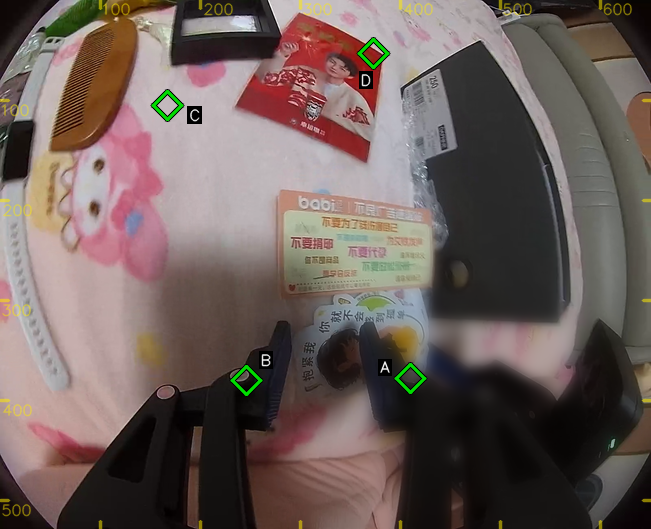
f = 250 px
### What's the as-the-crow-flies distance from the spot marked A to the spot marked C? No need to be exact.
About 0.19m

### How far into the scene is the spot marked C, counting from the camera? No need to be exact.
About 0.11m

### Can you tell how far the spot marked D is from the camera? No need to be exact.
About 0.19m

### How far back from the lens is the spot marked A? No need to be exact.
About 0.07m

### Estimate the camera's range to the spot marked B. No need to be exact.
About 0.07m

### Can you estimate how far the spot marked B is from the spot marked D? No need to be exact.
About 0.30m

